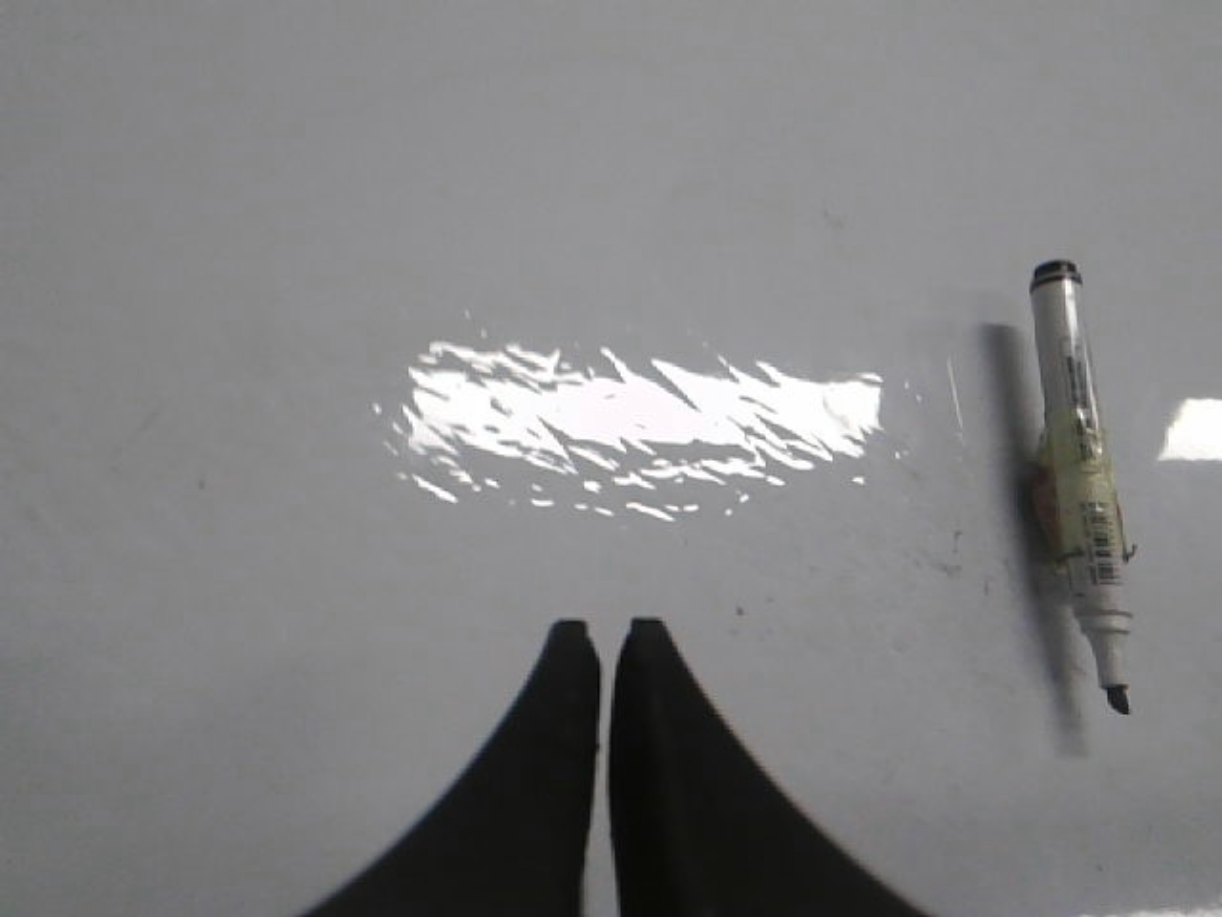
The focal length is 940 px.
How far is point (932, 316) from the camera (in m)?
0.314
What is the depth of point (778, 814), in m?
0.075
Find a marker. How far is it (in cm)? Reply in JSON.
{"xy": [1075, 488], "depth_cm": 27.5}
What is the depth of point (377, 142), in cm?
28.2
